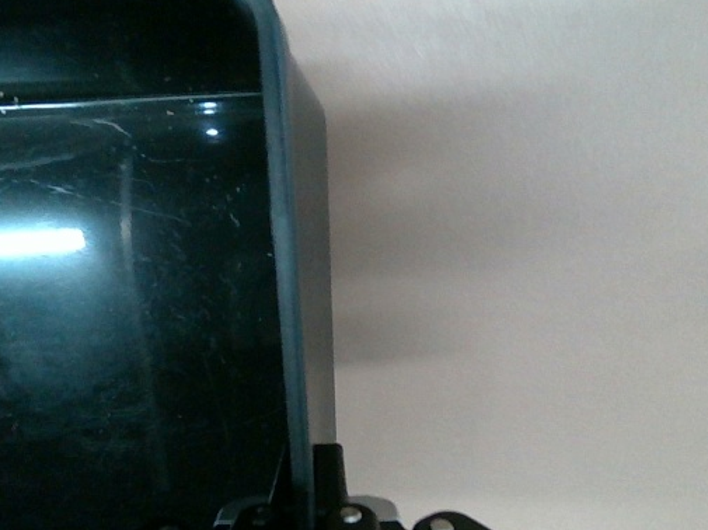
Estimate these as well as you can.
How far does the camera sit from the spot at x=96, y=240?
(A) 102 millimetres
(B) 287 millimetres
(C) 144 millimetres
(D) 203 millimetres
D
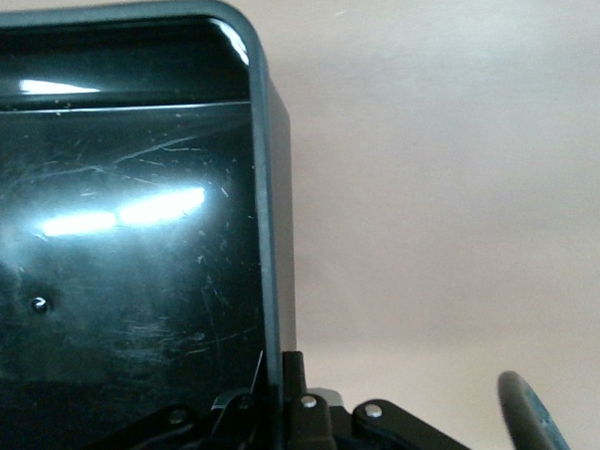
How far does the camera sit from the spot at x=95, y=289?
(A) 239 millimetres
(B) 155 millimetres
A
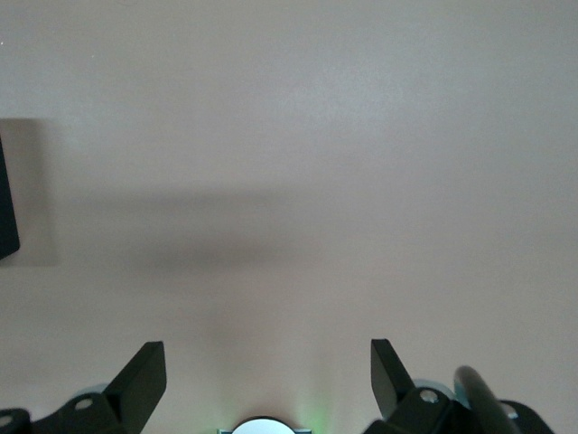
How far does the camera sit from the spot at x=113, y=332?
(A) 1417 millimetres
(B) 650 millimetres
B
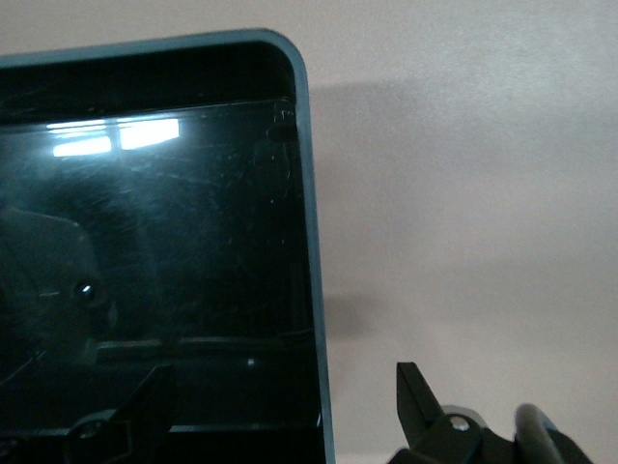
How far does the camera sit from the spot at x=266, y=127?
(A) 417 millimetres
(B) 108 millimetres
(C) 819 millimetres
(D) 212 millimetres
D
